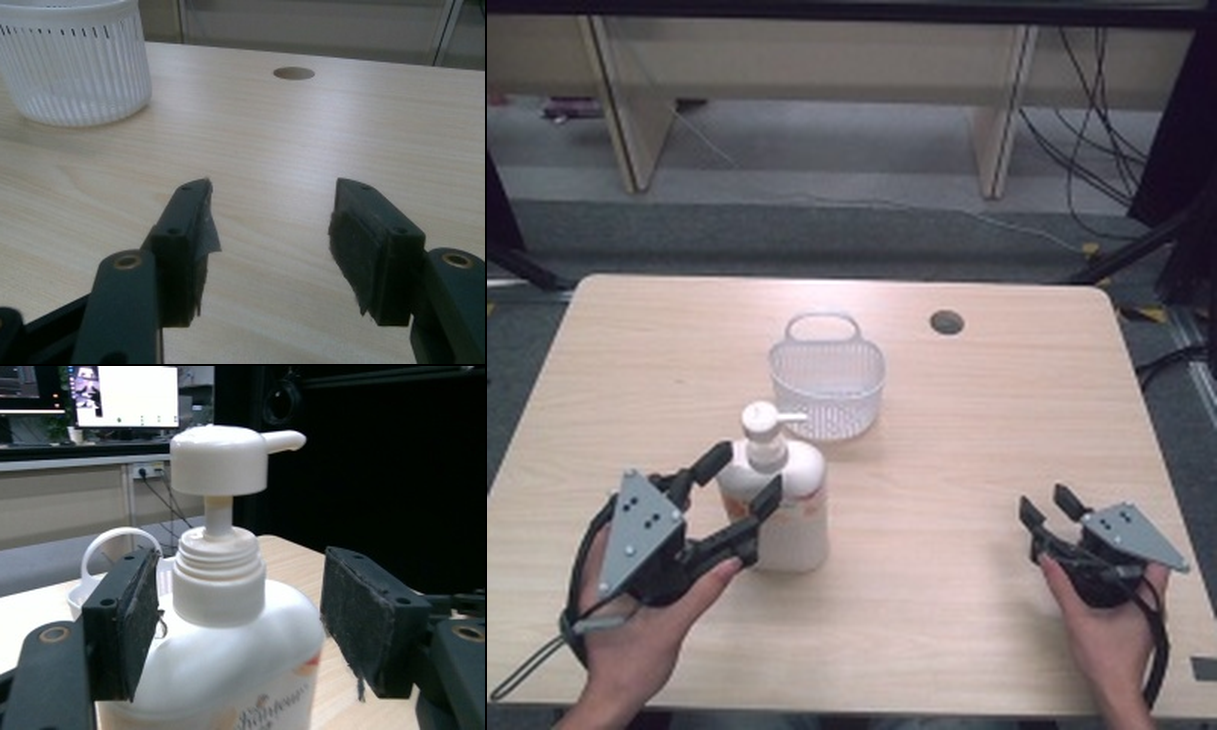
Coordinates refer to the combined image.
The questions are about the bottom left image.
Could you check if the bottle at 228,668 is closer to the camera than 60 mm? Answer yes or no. no
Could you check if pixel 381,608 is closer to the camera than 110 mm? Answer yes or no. yes
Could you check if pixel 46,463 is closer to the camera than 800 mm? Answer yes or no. no
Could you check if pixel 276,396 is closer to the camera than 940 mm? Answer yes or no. no
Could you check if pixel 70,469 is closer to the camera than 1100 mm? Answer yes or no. no
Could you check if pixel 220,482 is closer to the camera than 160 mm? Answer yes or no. yes
